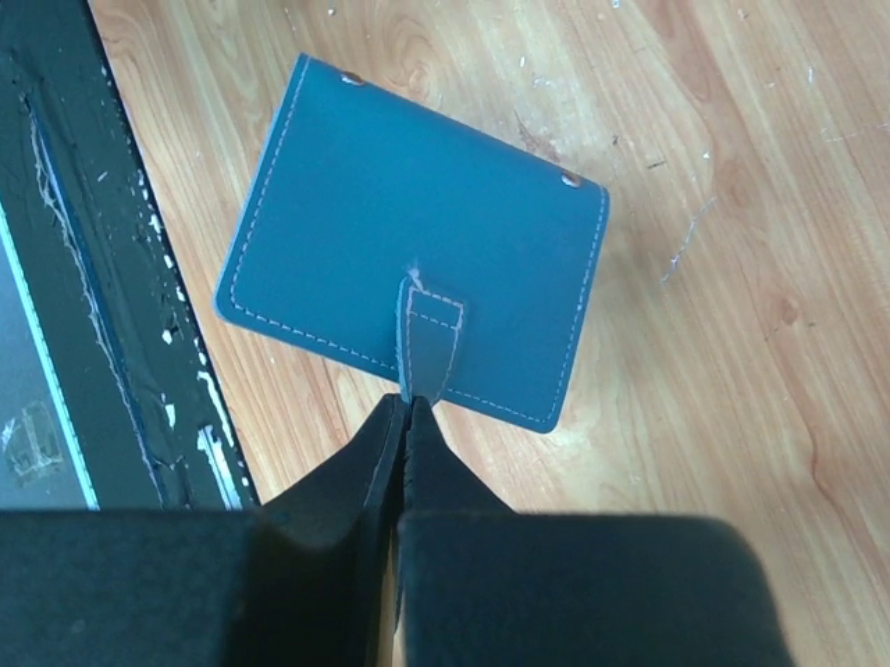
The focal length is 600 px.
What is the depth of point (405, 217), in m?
0.157
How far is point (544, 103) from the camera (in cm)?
24.2
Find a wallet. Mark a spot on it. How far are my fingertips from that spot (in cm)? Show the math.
Where the fingertips would meet: at (406, 409), depth ~ 14.9 cm
Wallet: at (412, 260), depth ~ 15.8 cm
Forward = object depth - fingertip depth = 15.8 - 14.9 = 0.9 cm
Right of the fingertips ~ 0.1 cm
Down from the fingertips ~ -3.8 cm
Straight-line distance = sqrt(forward**2 + right**2 + down**2) = sqrt(0.9**2 + 0.1**2 + (-3.8)**2) = 3.9 cm
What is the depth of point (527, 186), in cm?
16.4
